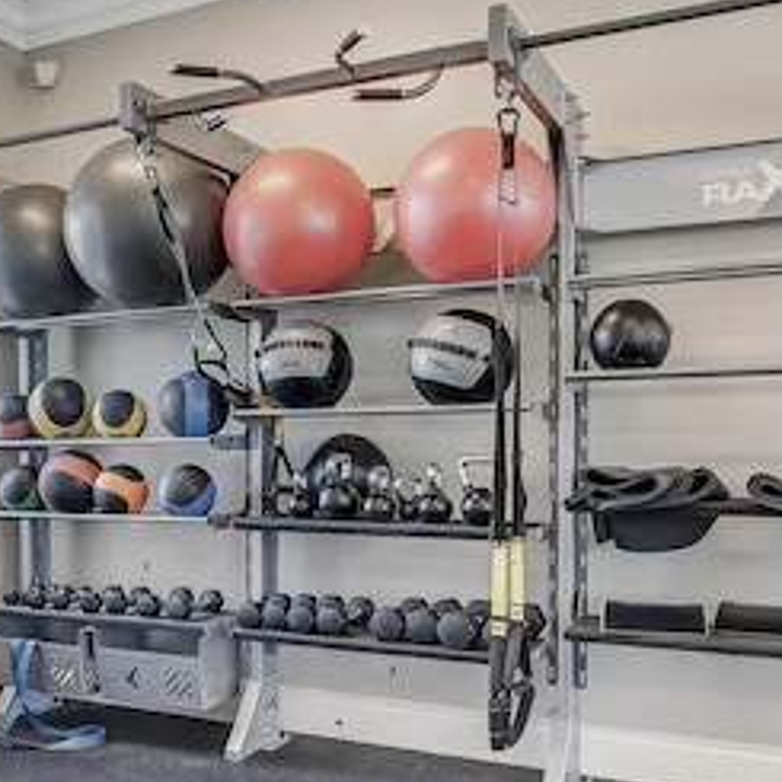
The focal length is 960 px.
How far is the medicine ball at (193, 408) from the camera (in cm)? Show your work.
Opposite edges: (157, 404), (231, 404)
Actual size ≈ 27.7 cm
Size in pixels = 231 − 157 = 74 px
Depth = focal length × actual size / size in pixels = 960 × 27.7 / 74 = 359.4 cm
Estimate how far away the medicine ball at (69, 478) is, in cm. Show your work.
Opposite edges: (69, 450), (69, 514)
Actual size ≈ 25.7 cm
Size in pixels = 514 − 450 = 64 px
Depth = focal length × actual size / size in pixels = 960 × 25.7 / 64 = 385.5 cm
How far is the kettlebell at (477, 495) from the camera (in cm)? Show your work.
Opposite edges: (475, 455), (475, 526)
Actual size ≈ 23.7 cm
Size in pixels = 526 − 455 = 71 px
Depth = focal length × actual size / size in pixels = 960 × 23.7 / 71 = 320.5 cm
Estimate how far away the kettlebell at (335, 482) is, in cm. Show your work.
Opposite edges: (337, 452), (337, 520)
Actual size ≈ 23.9 cm
Size in pixels = 520 − 452 = 68 px
Depth = focal length × actual size / size in pixels = 960 × 23.9 / 68 = 337.4 cm
